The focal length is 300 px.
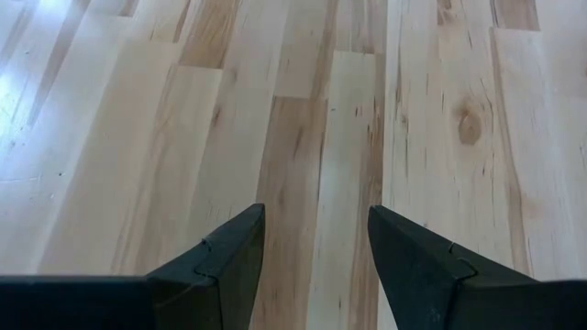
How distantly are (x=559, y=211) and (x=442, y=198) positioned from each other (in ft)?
0.267

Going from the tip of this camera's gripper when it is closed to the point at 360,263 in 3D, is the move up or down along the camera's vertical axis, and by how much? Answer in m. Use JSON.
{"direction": "down", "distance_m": 0.044}

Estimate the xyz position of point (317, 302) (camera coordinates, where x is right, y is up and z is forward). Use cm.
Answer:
(1.4, -8.6, 18.9)

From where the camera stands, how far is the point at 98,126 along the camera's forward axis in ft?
0.741

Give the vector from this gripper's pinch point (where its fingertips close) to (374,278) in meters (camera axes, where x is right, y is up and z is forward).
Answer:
(0.041, -0.053, 0.083)

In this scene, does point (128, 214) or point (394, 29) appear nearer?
point (128, 214)

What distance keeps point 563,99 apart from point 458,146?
99 millimetres

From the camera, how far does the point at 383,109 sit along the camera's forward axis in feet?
0.757

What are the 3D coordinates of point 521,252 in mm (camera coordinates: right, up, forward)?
(152, -57, 198)

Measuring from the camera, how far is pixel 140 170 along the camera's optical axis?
0.706 feet

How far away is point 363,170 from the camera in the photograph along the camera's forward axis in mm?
216

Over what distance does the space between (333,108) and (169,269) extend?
7.53 inches

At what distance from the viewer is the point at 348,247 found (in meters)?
0.199

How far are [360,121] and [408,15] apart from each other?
0.116m

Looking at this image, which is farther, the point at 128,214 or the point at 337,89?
the point at 337,89

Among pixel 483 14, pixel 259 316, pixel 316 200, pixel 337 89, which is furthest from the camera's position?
pixel 483 14

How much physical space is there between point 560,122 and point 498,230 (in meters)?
0.105

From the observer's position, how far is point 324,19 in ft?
0.847

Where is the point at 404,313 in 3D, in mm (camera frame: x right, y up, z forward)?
(30, -40, 81)

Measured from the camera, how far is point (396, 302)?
0.084 meters

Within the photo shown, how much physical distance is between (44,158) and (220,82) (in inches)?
5.57

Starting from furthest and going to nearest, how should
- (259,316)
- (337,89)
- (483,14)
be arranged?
(483,14), (337,89), (259,316)

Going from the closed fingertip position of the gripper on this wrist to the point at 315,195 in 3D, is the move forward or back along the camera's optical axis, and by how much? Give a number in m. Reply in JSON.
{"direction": "forward", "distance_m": 0.100}

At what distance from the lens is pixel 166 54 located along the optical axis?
247 millimetres

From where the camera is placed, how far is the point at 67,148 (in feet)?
0.723

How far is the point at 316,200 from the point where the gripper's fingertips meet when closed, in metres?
0.099

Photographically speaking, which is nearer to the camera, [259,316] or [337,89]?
[259,316]
